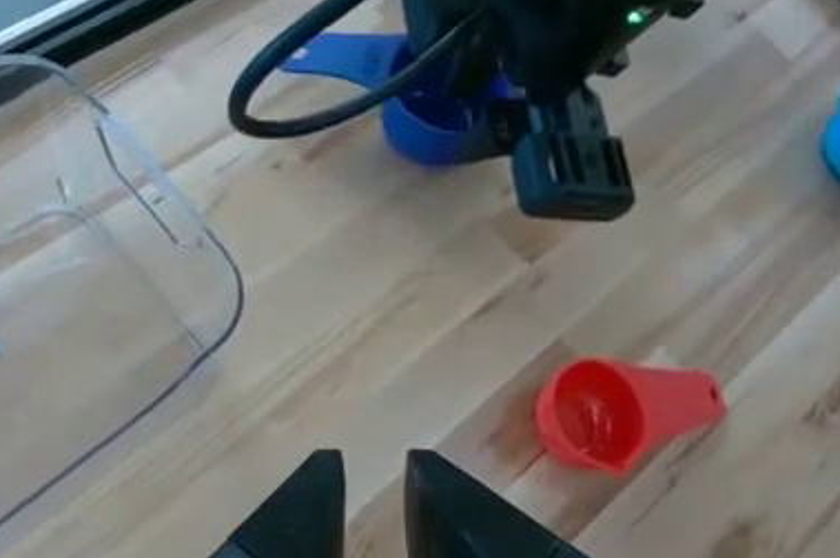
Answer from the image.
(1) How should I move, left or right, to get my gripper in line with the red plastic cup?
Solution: right
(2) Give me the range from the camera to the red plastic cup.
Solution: roughly 40.7 centimetres
